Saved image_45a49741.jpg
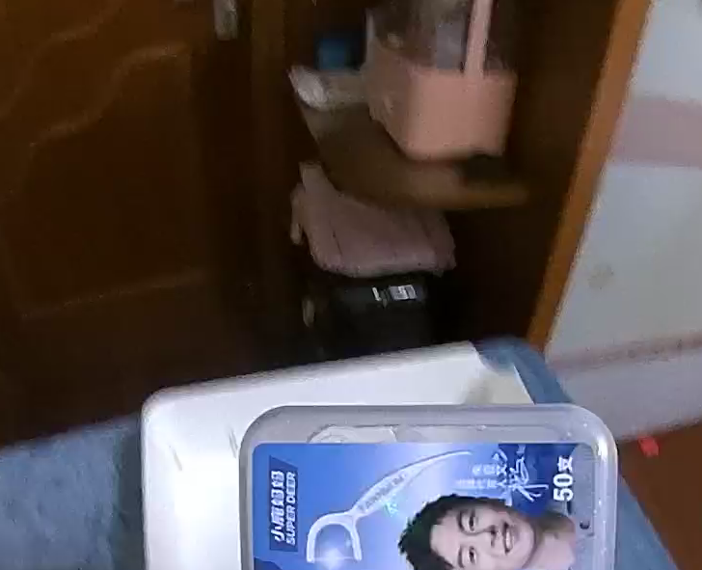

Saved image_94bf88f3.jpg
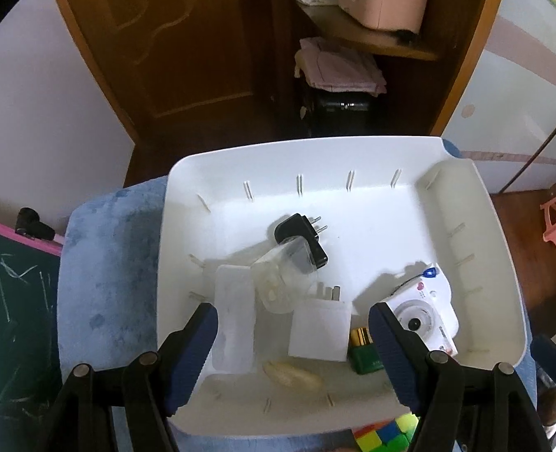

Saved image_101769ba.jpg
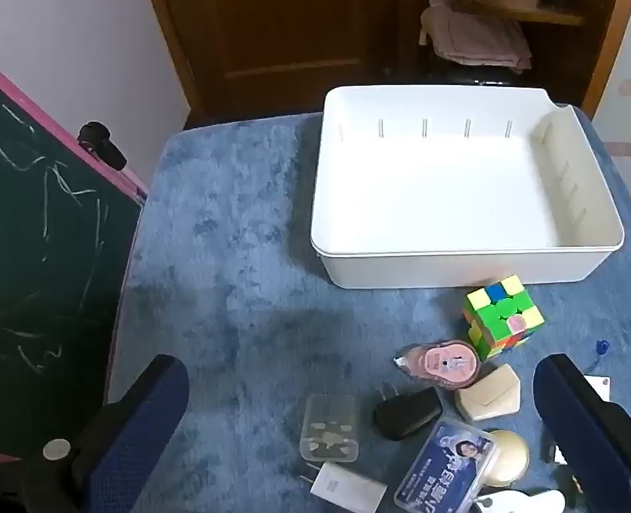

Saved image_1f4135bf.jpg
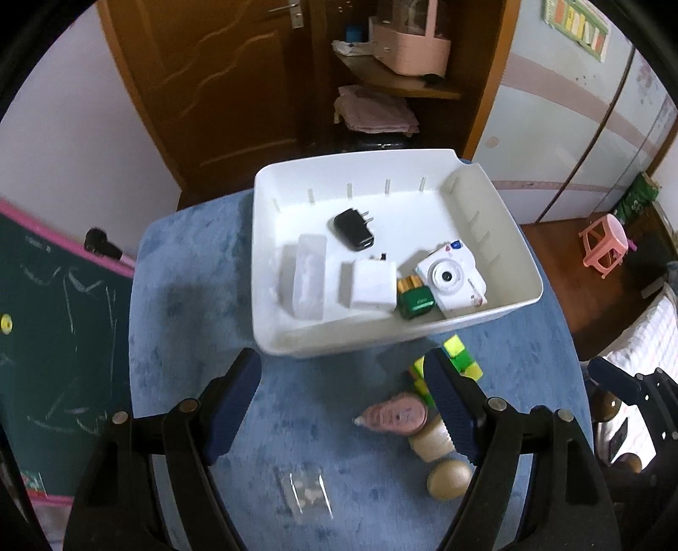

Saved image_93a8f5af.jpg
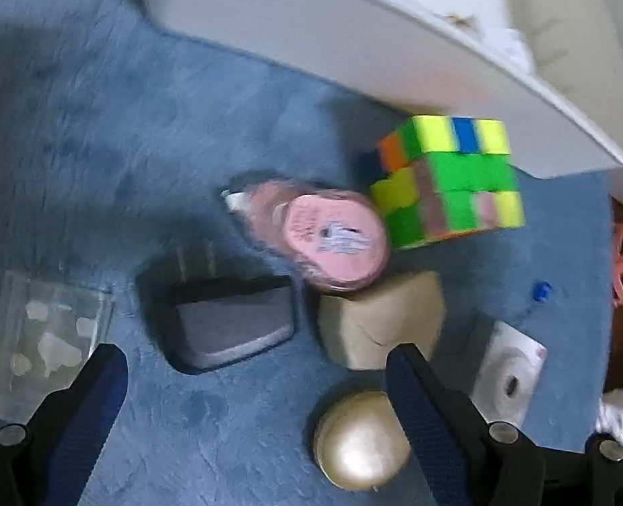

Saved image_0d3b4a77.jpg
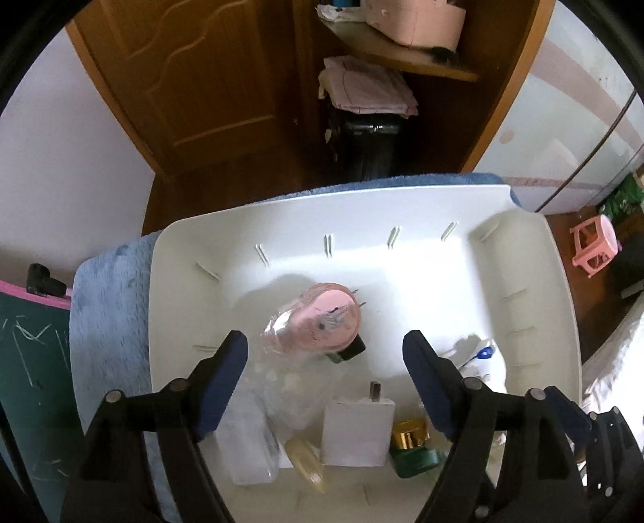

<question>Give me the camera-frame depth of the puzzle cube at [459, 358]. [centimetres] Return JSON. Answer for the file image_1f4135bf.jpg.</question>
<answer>{"estimate_cm": 23.1}</answer>
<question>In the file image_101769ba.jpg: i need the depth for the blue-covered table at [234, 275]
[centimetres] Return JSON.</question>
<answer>{"estimate_cm": 46.5}</answer>
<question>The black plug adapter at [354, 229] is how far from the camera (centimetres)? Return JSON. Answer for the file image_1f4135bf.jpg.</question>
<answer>{"estimate_cm": 33.6}</answer>
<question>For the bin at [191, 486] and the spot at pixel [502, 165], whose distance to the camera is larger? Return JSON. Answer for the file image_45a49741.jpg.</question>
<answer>{"estimate": "spot at pixel [502, 165]"}</answer>
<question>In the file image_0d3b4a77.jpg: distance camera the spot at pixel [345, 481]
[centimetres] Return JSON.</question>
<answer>{"estimate_cm": 15.7}</answer>
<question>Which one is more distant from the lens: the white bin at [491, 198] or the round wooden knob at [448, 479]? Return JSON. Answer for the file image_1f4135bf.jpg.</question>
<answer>{"estimate": "white bin"}</answer>
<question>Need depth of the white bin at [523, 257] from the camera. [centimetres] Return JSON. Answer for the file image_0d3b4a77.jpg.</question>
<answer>{"estimate_cm": 17.4}</answer>
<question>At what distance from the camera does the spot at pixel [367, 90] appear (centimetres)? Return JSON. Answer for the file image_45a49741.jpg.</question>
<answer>{"estimate_cm": 105.7}</answer>
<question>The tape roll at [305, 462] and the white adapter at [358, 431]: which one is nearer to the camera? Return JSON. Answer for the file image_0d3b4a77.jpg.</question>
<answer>{"estimate": "tape roll"}</answer>
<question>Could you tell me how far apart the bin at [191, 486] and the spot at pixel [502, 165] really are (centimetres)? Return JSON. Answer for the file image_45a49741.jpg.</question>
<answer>{"estimate_cm": 67.0}</answer>
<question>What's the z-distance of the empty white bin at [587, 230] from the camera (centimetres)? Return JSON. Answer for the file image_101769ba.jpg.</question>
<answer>{"estimate_cm": 39.8}</answer>
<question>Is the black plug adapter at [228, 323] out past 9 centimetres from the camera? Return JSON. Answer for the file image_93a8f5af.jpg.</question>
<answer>{"estimate": true}</answer>
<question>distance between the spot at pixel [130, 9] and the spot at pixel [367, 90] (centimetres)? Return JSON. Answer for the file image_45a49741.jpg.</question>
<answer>{"estimate_cm": 51.1}</answer>
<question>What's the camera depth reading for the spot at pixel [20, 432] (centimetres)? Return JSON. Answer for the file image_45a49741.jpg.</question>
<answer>{"estimate_cm": 131.7}</answer>
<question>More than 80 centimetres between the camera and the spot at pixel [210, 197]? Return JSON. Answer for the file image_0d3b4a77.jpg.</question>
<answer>{"estimate": true}</answer>
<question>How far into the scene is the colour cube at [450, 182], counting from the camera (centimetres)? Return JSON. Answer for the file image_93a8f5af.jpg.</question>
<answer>{"estimate_cm": 16.9}</answer>
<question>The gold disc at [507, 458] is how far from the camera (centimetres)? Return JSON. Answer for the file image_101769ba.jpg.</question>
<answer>{"estimate_cm": 30.6}</answer>
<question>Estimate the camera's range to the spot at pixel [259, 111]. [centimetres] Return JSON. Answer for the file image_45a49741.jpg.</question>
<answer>{"estimate_cm": 124.1}</answer>
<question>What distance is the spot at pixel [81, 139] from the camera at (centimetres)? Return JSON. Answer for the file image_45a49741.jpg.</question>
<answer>{"estimate_cm": 118.0}</answer>
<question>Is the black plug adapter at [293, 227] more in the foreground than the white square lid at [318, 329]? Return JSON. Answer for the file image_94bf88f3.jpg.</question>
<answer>{"estimate": false}</answer>
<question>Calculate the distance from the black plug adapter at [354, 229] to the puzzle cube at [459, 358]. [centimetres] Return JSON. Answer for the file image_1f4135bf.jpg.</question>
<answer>{"estimate_cm": 20.6}</answer>
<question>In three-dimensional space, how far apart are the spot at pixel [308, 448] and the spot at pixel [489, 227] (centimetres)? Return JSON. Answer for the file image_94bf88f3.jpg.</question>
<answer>{"estimate_cm": 28.4}</answer>
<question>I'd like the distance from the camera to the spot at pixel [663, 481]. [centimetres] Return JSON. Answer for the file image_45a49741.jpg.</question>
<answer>{"estimate_cm": 123.0}</answer>
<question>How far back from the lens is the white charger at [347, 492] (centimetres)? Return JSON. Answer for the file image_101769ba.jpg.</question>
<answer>{"estimate_cm": 28.8}</answer>
